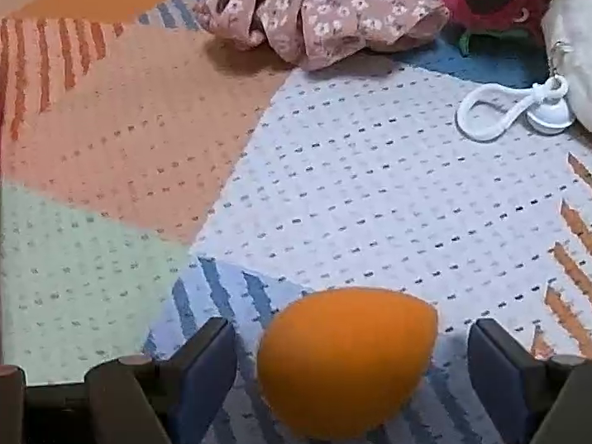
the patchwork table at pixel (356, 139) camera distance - 24 cm
